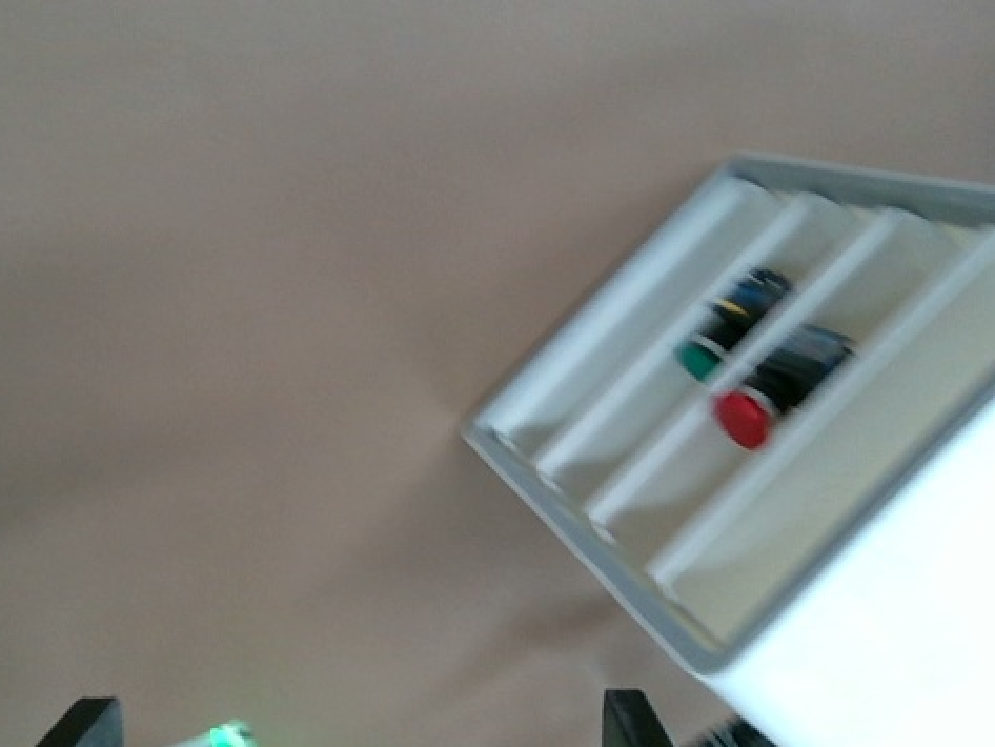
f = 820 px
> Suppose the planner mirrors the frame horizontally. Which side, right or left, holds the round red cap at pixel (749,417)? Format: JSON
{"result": "left"}
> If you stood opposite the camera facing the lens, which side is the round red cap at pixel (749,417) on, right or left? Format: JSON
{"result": "left"}
